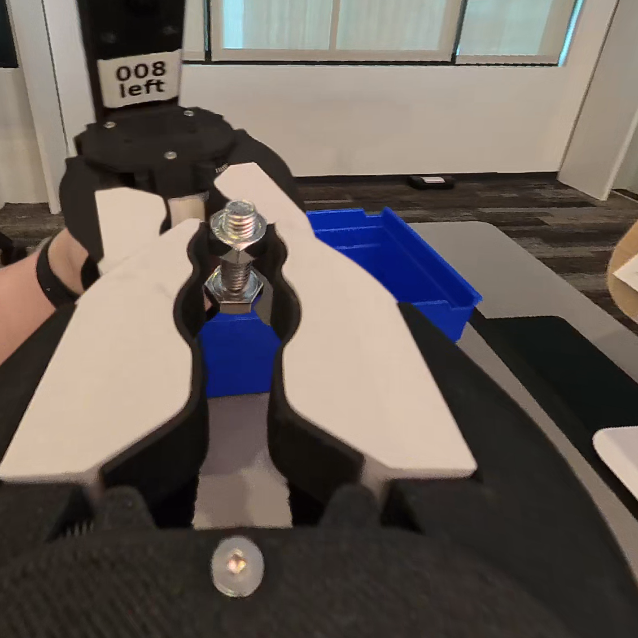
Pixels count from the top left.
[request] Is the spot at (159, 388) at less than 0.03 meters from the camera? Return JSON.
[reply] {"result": false}
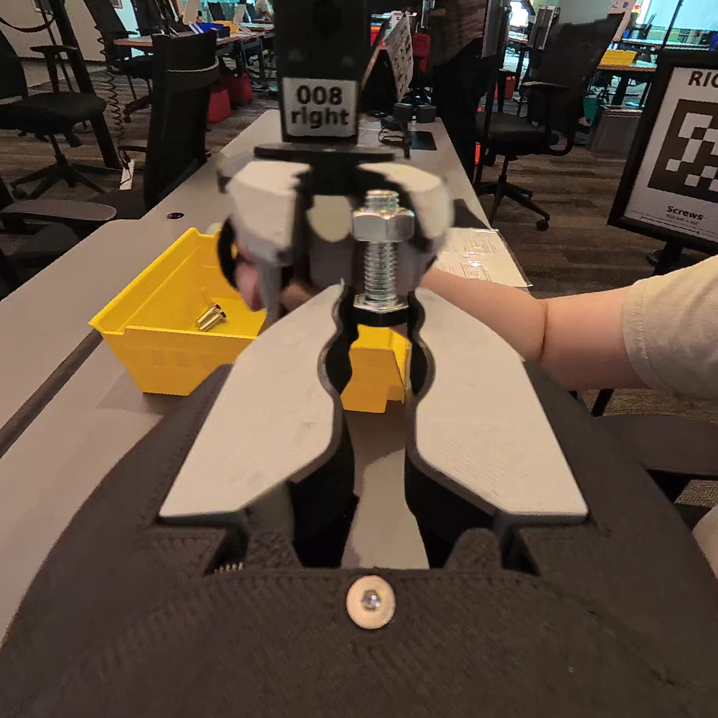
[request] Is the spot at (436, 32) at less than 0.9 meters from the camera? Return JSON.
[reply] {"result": false}
